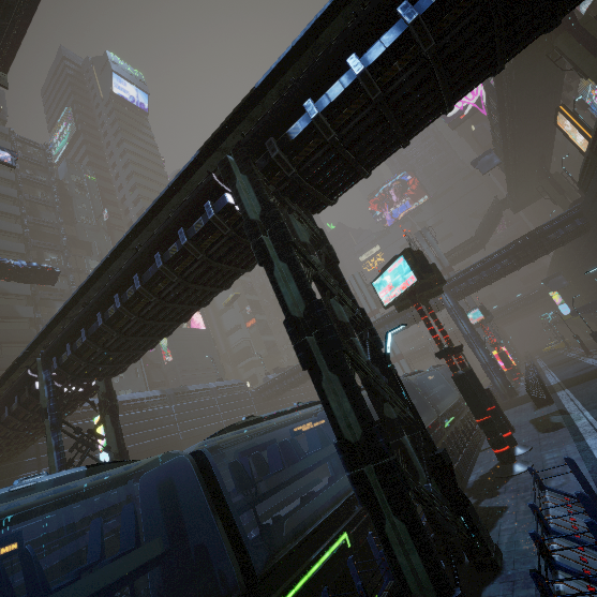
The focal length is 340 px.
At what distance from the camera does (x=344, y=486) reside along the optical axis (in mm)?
10234

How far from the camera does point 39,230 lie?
47875 mm

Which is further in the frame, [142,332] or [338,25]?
[142,332]

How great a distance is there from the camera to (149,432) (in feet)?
103

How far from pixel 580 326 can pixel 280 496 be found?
227ft

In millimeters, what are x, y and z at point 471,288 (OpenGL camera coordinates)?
(16803, 917, -33954)

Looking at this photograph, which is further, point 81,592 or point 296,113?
point 296,113

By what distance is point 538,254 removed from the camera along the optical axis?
31477 mm

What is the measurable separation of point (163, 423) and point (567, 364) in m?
43.0

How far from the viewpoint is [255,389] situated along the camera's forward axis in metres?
46.8

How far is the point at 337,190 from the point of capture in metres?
10.7

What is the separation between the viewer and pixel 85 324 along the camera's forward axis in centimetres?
1376

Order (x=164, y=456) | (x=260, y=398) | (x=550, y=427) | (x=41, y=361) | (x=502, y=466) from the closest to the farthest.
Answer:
1. (x=502, y=466)
2. (x=41, y=361)
3. (x=550, y=427)
4. (x=164, y=456)
5. (x=260, y=398)

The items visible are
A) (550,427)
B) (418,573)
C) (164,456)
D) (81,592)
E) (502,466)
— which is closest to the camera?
(81,592)

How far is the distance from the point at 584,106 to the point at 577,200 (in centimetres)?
1780

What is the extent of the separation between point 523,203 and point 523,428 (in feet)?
163

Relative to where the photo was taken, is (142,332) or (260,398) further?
(260,398)

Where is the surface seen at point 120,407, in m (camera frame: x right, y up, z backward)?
(-16.45, -10.10, -31.04)

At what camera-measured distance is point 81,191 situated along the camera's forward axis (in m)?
58.1

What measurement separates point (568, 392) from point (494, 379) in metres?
8.82

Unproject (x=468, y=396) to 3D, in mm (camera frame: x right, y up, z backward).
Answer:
(6816, -3922, -13852)

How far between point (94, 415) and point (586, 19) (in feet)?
154

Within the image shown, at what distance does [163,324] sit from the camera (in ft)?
44.6
